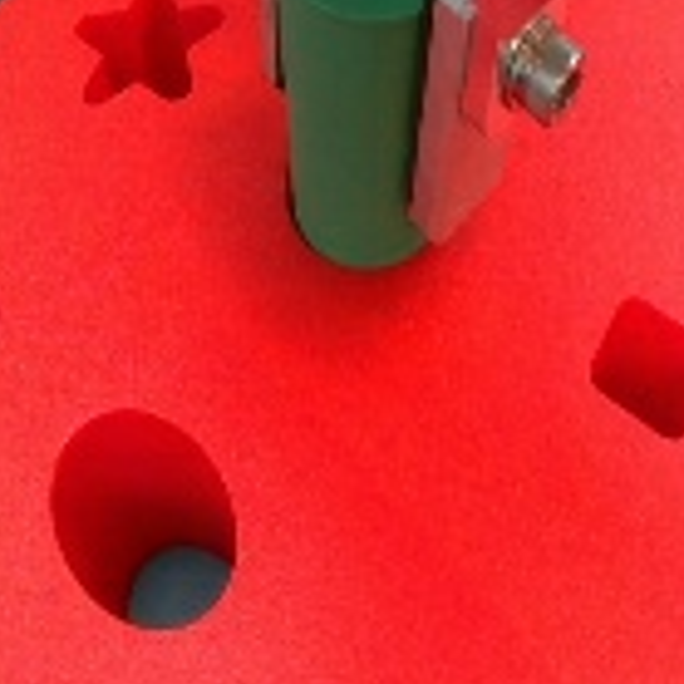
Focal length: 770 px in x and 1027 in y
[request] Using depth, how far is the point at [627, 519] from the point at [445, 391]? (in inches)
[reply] 1.4 in
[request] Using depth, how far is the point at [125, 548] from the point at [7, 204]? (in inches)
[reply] 2.5 in
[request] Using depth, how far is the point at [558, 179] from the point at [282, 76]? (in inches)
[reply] 2.4 in
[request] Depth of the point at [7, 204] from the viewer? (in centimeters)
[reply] 16.6 cm
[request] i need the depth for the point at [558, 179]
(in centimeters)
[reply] 16.1 cm
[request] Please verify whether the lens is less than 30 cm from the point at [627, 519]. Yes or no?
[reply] Yes
